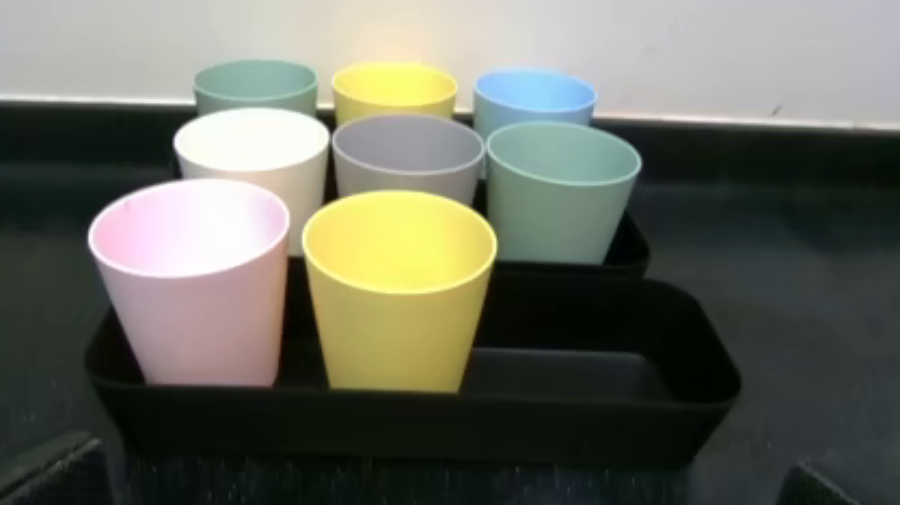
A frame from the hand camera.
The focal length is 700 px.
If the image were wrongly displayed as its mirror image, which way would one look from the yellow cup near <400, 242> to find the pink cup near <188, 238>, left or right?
right
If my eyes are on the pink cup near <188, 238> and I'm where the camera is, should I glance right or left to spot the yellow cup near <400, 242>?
right
